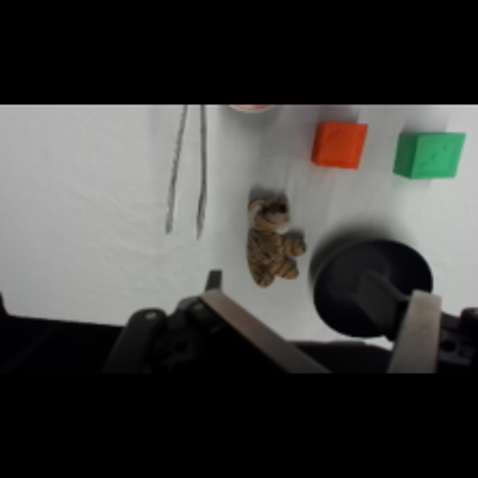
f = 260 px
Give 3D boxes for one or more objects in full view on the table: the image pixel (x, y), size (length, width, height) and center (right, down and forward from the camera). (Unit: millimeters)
1. green block: [423, 154]; [61, 54, 52]; [248, -112, 347] mm
2. tiger plush toy: [272, 252]; [131, 85, 75]; [57, 7, 394] mm

